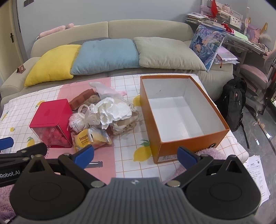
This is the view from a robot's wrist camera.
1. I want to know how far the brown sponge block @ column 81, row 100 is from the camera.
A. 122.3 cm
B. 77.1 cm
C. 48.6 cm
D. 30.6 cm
C. 48.6 cm
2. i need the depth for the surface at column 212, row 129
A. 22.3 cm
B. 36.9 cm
B. 36.9 cm
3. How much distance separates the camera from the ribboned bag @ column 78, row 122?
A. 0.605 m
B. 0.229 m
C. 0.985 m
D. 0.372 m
D. 0.372 m
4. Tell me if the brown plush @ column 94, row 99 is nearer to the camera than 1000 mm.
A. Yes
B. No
A. Yes
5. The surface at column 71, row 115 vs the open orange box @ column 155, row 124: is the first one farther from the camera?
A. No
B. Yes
B. Yes
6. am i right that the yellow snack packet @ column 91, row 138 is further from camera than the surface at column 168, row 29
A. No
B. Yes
A. No
